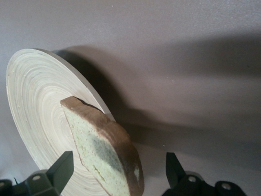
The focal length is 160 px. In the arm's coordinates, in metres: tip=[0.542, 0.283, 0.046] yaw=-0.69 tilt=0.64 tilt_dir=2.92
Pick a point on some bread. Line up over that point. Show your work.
Bread: pixel (107, 149)
Where the gripper would land: (121, 156)
Offset right in the picture ~ -0.005 m
Offset up in the picture ~ 0.017 m
Picture right, in the arm's axes = (cos(yaw), sin(yaw)) = (cos(-0.69), sin(-0.69)) = (0.771, -0.637)
Picture up, in the arm's axes = (-sin(yaw), cos(yaw)) = (0.637, 0.771)
Move = offset right * picture right + offset up * picture up = -0.005 * (0.771, -0.637) + 0.017 * (0.637, 0.771) = (0.007, 0.016) m
Goal = tip + move = (0.542, 0.283) + (0.007, 0.016) = (0.549, 0.299) m
Length of the move = sqrt(0.007**2 + 0.016**2) = 0.017 m
Lined up before the move (within 0.02 m)? 0.017 < 0.02, so yes
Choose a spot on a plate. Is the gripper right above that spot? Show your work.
Plate: pixel (32, 94)
Where the gripper would land: (121, 156)
Offset right in the picture ~ -0.226 m
Offset up in the picture ~ 0.015 m
Picture right, in the arm's axes = (cos(yaw), sin(yaw)) = (cos(-0.69), sin(-0.69)) = (0.771, -0.637)
Picture up, in the arm's axes = (-sin(yaw), cos(yaw)) = (0.637, 0.771)
Move = offset right * picture right + offset up * picture up = -0.226 * (0.771, -0.637) + 0.015 * (0.637, 0.771) = (-0.165, 0.156) m
Goal = tip + move = (0.542, 0.283) + (-0.165, 0.156) = (0.377, 0.439) m
Length of the move = sqrt((-0.165)**2 + 0.156**2) = 0.227 m
Lined up (within 0.02 m)? 0.227 >= 0.02, so no
